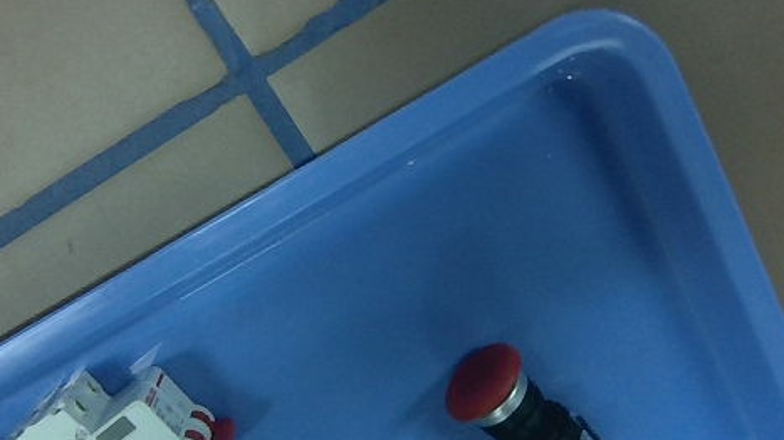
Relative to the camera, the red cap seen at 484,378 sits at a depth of 0.298 m.
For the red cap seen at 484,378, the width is 0.035 m.
